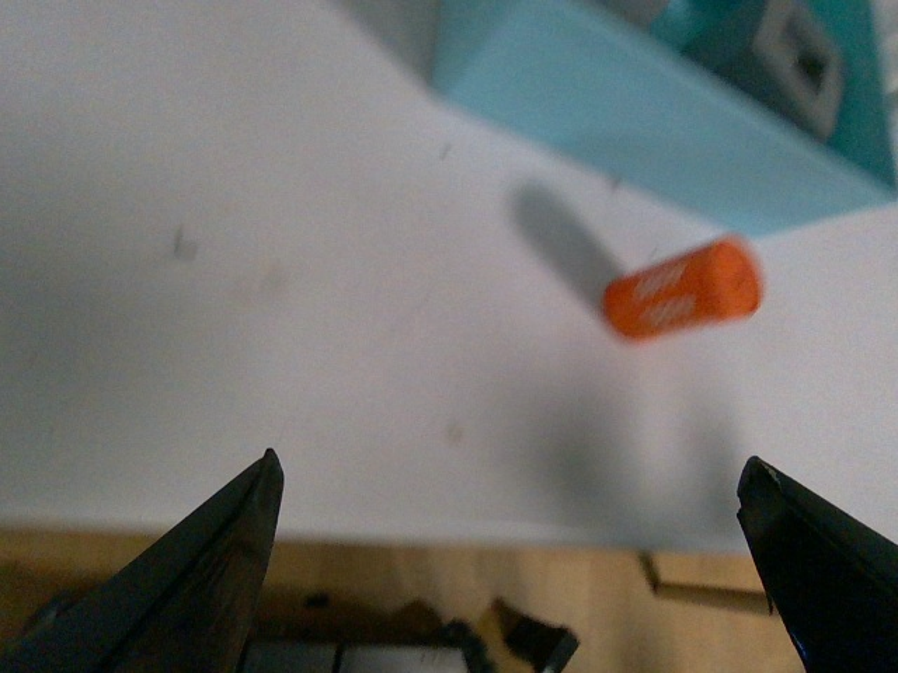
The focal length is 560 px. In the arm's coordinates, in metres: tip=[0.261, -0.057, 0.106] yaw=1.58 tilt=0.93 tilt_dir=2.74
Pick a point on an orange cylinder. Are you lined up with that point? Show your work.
Orange cylinder: at (684, 288)
Spot straight below the gripper: (276, 492)
Error right in the image: about 0.191 m
Error up in the image: about 0.112 m
Image right, in the arm's axes = (cos(yaw), sin(yaw)) = (cos(1.58), sin(1.58)) = (-0.009, 1.000)
Image up, in the arm's axes = (-sin(yaw), cos(yaw)) = (-1.000, -0.009)
Move = error right * image right + error up * image up = 0.191 * (-0.009, 1.000) + 0.112 * (-1.000, -0.009) = (-0.114, 0.190) m
Target = tip + move = (0.261, -0.057) + (-0.114, 0.190) = (0.147, 0.133) m
Length of the move = sqrt((-0.114)^2 + 0.190^2) = 0.222 m
Lined up (within 0.02 m)? 0.222 >= 0.02, so no
